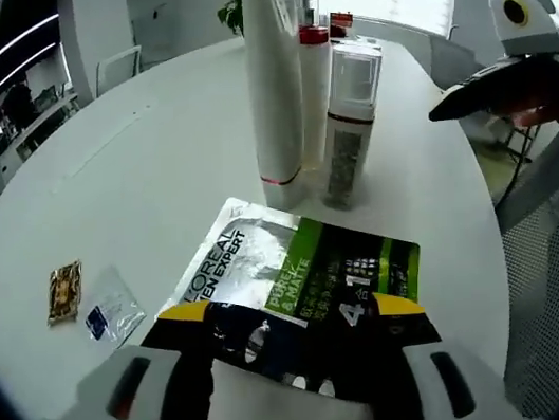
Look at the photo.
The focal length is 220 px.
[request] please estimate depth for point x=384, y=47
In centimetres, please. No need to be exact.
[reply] The depth is 86 cm.
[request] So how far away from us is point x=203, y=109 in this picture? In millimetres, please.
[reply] Depth: 331 mm.
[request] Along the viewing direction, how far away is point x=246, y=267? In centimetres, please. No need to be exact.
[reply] Estimated at 15 cm.
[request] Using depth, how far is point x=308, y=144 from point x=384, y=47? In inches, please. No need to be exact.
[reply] That's roughly 46 in.
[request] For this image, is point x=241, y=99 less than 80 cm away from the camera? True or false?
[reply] true
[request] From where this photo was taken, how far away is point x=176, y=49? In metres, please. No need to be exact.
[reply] 2.16 m or so.
